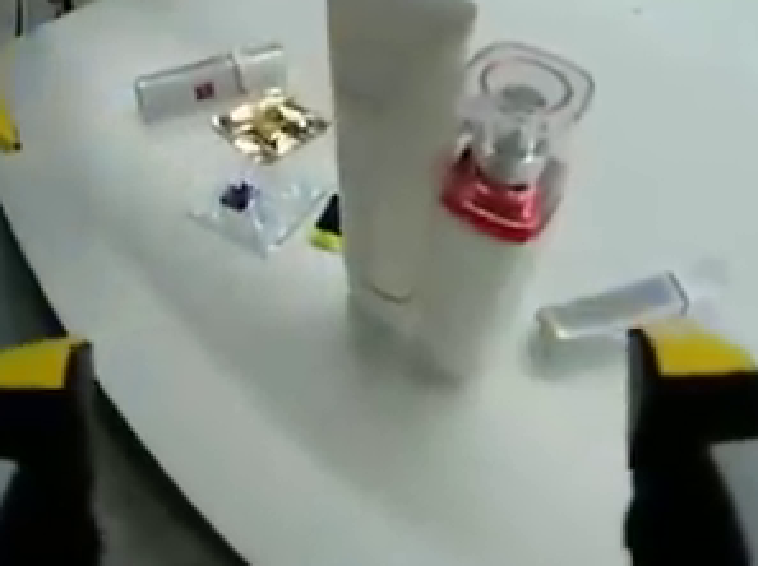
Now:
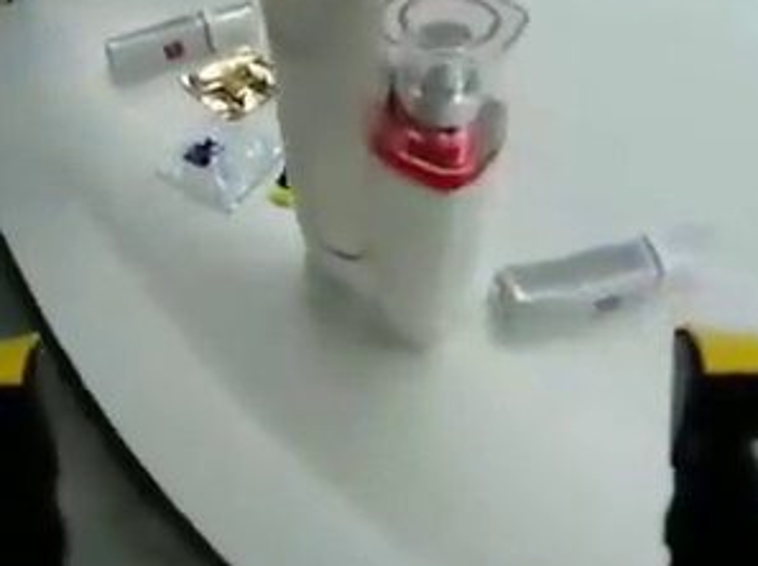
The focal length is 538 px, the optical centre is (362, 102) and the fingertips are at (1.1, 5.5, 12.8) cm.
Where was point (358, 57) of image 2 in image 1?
[431, 116]
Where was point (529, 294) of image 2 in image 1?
[570, 332]
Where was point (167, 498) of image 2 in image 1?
[202, 518]
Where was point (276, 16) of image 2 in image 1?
[347, 74]
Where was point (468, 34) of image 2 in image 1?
[542, 100]
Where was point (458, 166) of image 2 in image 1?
[524, 220]
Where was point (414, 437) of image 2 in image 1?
[453, 464]
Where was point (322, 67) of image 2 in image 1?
[392, 124]
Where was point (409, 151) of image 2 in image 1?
[476, 203]
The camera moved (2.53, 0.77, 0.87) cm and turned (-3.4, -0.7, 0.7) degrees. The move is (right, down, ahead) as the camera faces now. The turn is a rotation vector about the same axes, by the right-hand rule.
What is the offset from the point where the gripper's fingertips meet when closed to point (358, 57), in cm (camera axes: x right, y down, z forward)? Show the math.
In image 1: (431, 116)
Lens distortion: small
Corrected for the turn = (431, 116) rotated by (3.4, 0.7, -0.7) degrees = (438, 83)
Shift in x = 438 − 358 = 80 px
Pixels from centre = 438 − 362 = 76 px
Depth = (focal length × move right − pixels from centre × move ahead) ÷ shift = (538 × 2.53 − 76 × 0.87) ÷ 80 = (1361.14 − 66.12) ÷ 80 = 1295.02 ÷ 80 = 16.2 cm
Right of the camera = (x − centre x) × depth ÷ focal length = (358 − 362) × 16.2 ÷ 538 = -0.1 cm
Down from the camera = (y − centre y) × depth ÷ focal length = (57 − 102) × 16.2 ÷ 538 = -1.4 cm
Offset = (right, down, depth) − fingertips = (-0.1, -1.4, 16.2) − (1.1, 5.5, 12.8) = (-1.2, -6.9, 3.4) cm
Between the fingers? no
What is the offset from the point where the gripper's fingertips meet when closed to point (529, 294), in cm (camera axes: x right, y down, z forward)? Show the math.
In image 1: (570, 332)
Lens distortion: too large to triangulate
Depth by eye ≈ 22.7 cm
Right of the camera ≈ 7.7 cm
Down from the camera ≈ 8.8 cm
Offset = (right, down, depth) − fingertips = (7.7, 8.8, 22.7) − (1.1, 5.5, 12.8) = (6.6, 3.3, 9.9) cm
Between the fingers? no
